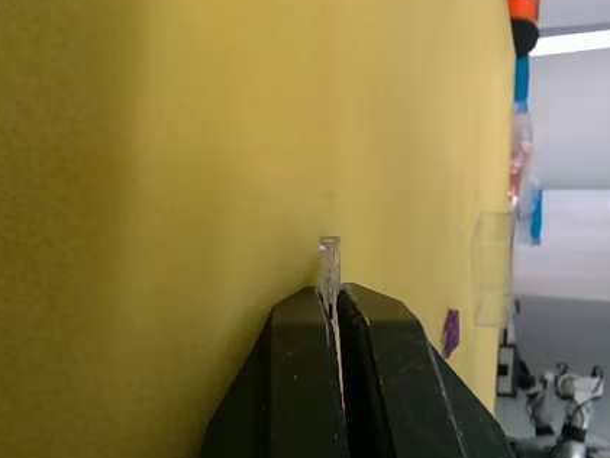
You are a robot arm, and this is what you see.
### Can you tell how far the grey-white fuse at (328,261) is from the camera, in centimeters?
9.9 centimeters

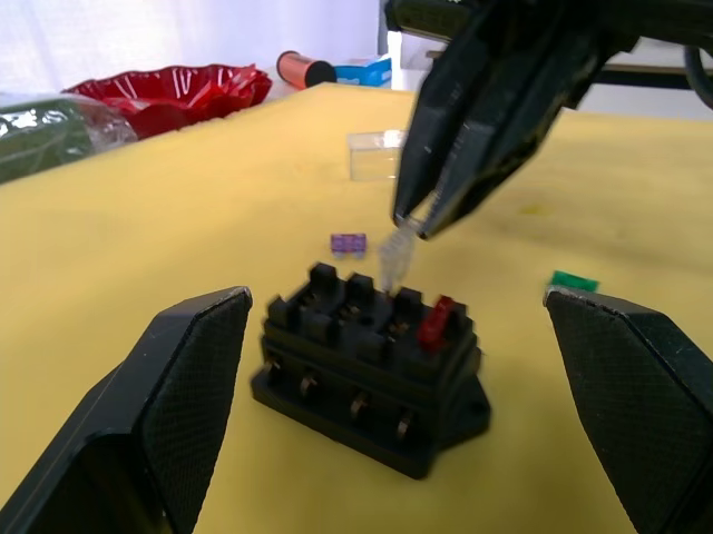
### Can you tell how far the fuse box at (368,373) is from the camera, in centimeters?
13.0 centimeters

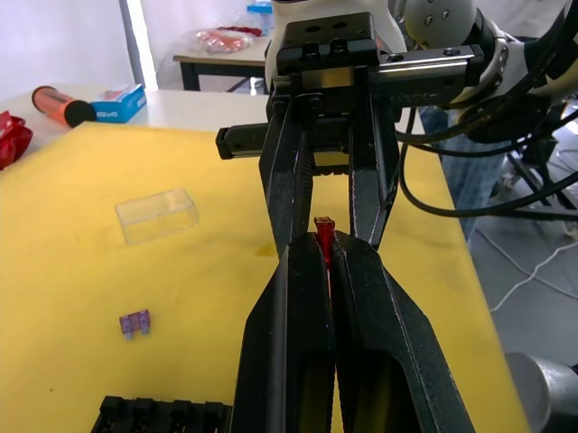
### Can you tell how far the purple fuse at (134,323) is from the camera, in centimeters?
23.4 centimeters

